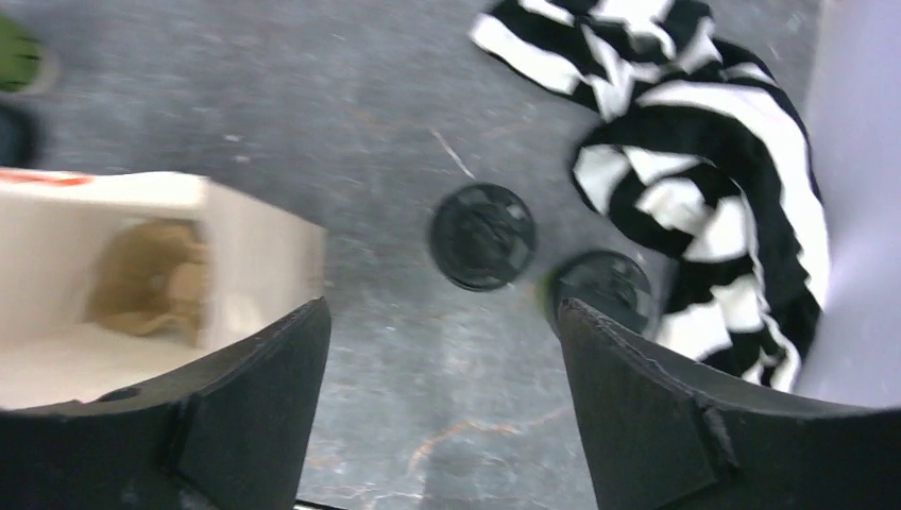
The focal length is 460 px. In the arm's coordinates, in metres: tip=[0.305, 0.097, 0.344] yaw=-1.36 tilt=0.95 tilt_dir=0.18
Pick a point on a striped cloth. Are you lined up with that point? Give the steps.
Striped cloth: pixel (693, 158)
Going straight down, the gripper lands at: (433, 291)
Gap right in the picture ≈ 0.244 m
Gap up in the picture ≈ 0.126 m
Picture right, in the arm's axes = (cos(yaw), sin(yaw)) = (cos(-1.36), sin(-1.36)) = (0.209, -0.978)
Picture up, in the arm's axes = (-sin(yaw), cos(yaw)) = (0.978, 0.209)
Move = gap right * picture right + gap up * picture up = 0.244 * (0.209, -0.978) + 0.126 * (0.978, 0.209) = (0.174, -0.212) m
Target = tip + move = (0.305, 0.097) + (0.174, -0.212) = (0.479, -0.115) m
Length of the move = sqrt(0.174^2 + (-0.212)^2) = 0.274 m
Lined up (within 0.02 m)? 0.274 >= 0.02, so no
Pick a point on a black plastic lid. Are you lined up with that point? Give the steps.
Black plastic lid: pixel (482, 223)
Going straight down, the gripper lands at: (433, 291)
Gap right in the picture ≈ 0.039 m
Gap up in the picture ≈ 0.057 m
Picture right, in the arm's axes = (cos(yaw), sin(yaw)) = (cos(-1.36), sin(-1.36)) = (0.209, -0.978)
Picture up, in the arm's axes = (-sin(yaw), cos(yaw)) = (0.978, 0.209)
Move = gap right * picture right + gap up * picture up = 0.039 * (0.209, -0.978) + 0.057 * (0.978, 0.209) = (0.064, -0.026) m
Target = tip + move = (0.305, 0.097) + (0.064, -0.026) = (0.369, 0.071) m
Length of the move = sqrt(0.064^2 + (-0.026)^2) = 0.069 m
Lined up (within 0.02 m)? 0.069 >= 0.02, so no
